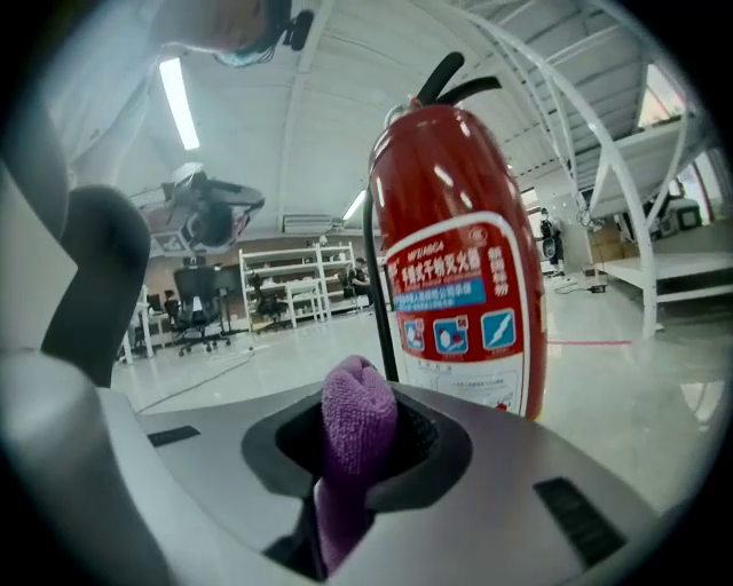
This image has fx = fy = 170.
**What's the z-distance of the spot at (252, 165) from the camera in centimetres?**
That's 220 centimeters.

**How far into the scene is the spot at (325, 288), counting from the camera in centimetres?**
Somewhere near 445 centimeters.

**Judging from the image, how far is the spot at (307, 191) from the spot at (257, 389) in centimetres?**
My estimate is 400 centimeters.

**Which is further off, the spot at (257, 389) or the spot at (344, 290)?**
The spot at (344, 290), by depth.

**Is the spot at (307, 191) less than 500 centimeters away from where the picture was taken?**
yes

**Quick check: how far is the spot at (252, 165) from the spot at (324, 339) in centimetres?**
313 centimeters or so.

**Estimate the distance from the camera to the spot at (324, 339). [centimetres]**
It's roughly 140 centimeters from the lens.

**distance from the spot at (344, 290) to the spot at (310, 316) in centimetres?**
Around 130 centimeters.

